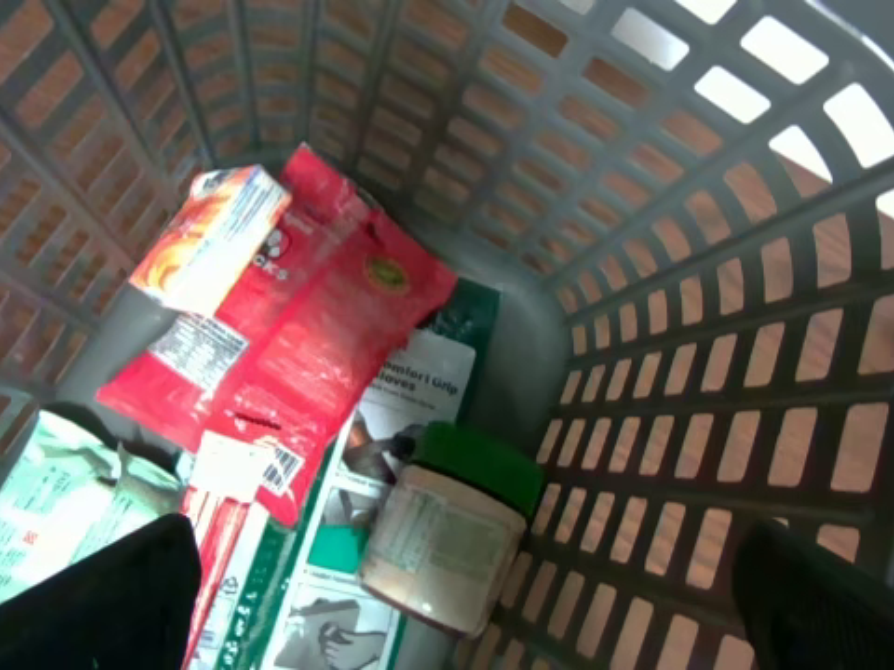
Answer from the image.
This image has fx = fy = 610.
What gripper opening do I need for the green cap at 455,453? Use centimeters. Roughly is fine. 2
